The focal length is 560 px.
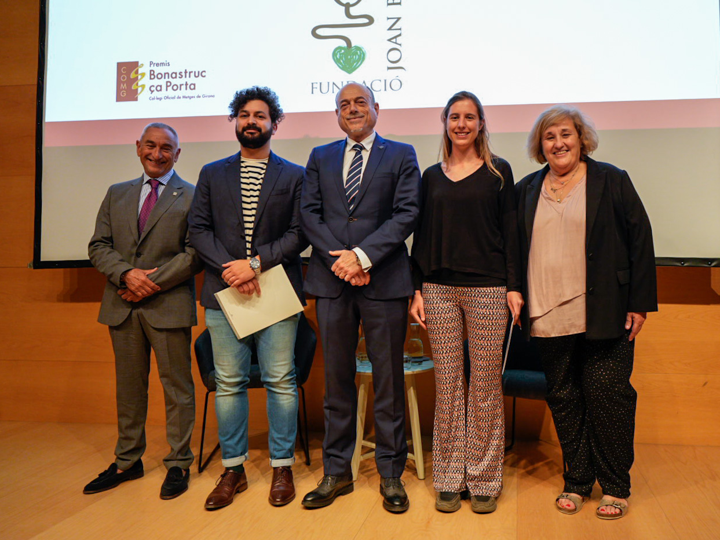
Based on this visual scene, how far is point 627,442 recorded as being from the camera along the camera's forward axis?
2.14 metres

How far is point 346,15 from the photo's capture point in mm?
3087

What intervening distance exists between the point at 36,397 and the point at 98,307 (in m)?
0.75

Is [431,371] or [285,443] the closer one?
[285,443]

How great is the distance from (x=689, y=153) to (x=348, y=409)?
7.04 ft

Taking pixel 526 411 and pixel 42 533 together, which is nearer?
pixel 42 533

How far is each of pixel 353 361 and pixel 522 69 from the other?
180 cm

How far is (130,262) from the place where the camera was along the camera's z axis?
2.62 m

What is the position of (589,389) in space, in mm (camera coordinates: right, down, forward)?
(907, 472, 2172)

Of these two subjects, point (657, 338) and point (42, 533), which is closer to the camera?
point (42, 533)

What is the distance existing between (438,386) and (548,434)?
1.25 m

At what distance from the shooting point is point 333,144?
243 cm

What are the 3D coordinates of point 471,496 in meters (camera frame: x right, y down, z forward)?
(0.45, 0.92, 2.24)

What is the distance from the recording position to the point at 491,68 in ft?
9.70

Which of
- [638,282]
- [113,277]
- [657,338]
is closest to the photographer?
[638,282]

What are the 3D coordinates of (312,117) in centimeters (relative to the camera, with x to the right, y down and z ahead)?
(-26, -85, 311)

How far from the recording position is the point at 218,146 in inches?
126

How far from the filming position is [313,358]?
10.5 ft

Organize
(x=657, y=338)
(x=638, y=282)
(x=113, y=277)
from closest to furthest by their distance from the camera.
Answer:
(x=638, y=282), (x=113, y=277), (x=657, y=338)

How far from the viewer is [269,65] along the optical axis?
3.13 meters

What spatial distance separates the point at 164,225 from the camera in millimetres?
2589

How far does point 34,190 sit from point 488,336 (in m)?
3.07

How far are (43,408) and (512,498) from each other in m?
3.07
